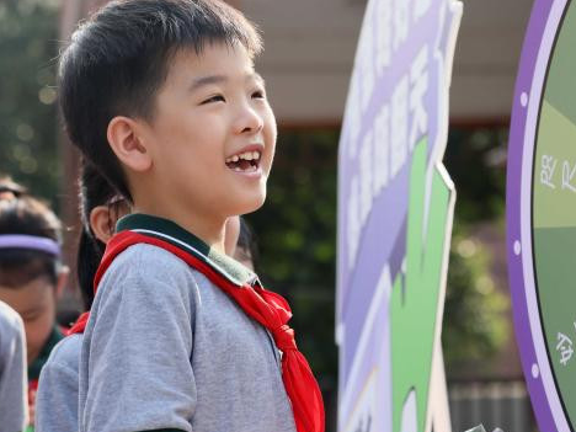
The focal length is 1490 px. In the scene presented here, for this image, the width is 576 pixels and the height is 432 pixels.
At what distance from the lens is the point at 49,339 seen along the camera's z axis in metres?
3.76

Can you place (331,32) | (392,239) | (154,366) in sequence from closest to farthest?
(154,366) → (392,239) → (331,32)

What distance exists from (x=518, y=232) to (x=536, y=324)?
6.4 inches

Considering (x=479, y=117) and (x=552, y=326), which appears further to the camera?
(x=479, y=117)

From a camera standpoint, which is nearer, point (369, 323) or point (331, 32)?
point (369, 323)

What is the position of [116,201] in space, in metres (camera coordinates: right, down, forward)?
(-0.29, -0.02, 2.51)

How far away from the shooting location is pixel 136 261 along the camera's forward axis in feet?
5.92

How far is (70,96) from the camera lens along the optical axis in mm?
2033

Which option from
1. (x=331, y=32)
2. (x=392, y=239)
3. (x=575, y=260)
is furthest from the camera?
(x=331, y=32)

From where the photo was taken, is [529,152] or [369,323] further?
[369,323]

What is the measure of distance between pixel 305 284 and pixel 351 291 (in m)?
8.36

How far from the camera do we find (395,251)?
2711 millimetres

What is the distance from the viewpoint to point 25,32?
20569mm

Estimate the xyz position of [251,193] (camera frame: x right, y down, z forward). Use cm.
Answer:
(-5, -3, 189)

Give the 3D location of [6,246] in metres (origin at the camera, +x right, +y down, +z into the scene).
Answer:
(-0.69, 0.08, 3.67)

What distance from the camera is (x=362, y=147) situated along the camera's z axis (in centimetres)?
329

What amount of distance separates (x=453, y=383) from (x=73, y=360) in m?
8.35

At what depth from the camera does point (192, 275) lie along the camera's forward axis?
6.05 ft

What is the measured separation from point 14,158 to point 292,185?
26.6 ft

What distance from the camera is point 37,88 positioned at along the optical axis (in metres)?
19.7

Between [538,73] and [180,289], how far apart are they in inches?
30.8

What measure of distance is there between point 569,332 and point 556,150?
274mm

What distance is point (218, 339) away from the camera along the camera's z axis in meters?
1.81
